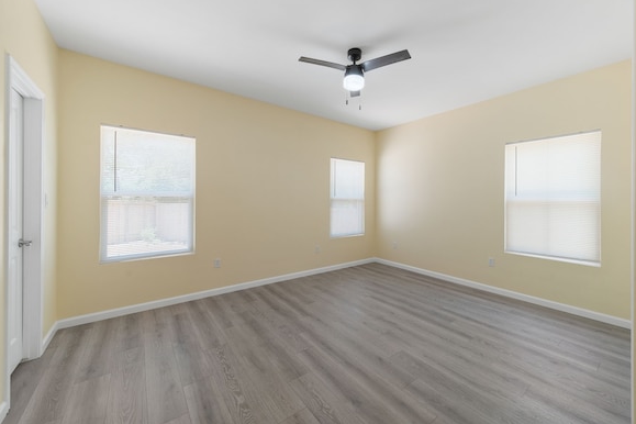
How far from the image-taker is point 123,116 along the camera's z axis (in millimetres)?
2934

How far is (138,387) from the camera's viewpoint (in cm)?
188

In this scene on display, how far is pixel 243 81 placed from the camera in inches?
127

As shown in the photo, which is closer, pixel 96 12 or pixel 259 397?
pixel 259 397

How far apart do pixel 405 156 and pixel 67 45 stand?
4.76m

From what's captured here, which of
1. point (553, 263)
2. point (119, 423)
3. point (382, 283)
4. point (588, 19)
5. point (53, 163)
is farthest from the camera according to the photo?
point (382, 283)

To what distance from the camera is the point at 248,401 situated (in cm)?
171

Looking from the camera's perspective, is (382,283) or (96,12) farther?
(382,283)

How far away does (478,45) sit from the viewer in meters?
2.28

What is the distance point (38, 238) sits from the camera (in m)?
2.21

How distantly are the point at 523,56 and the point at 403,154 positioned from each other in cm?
244

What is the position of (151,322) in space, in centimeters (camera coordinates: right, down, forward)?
(-177, 118, 284)

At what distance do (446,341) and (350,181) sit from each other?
11.0 ft

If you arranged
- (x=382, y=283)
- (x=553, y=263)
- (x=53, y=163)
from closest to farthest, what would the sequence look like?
(x=53, y=163)
(x=553, y=263)
(x=382, y=283)

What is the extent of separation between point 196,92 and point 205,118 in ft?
1.08

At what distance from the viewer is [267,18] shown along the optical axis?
81.3 inches

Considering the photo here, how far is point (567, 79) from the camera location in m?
2.79

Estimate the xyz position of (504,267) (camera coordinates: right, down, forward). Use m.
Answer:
(2.66, 0.78, 3.44)

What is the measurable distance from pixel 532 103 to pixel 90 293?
18.8 feet

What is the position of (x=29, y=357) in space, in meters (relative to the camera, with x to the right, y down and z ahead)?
(-2.34, 1.18, 2.22)

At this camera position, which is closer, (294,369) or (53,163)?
(294,369)

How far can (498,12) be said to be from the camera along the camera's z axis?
187 cm

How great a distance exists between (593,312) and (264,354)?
3619mm
